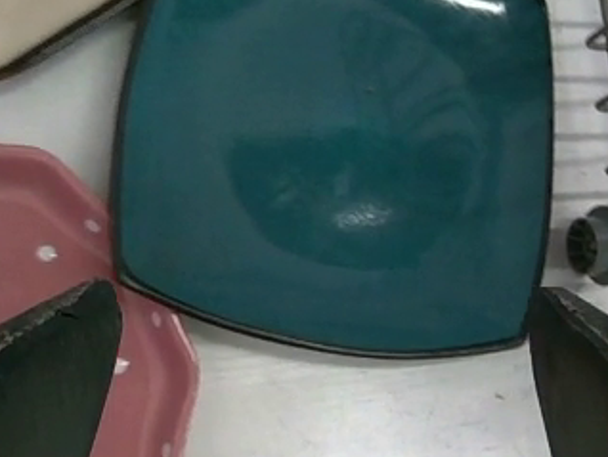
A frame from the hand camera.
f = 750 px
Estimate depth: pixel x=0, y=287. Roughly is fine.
282 mm.
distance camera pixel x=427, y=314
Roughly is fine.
300 mm.
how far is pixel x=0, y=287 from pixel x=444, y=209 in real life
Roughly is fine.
178 mm.
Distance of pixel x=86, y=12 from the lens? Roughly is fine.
310 mm.
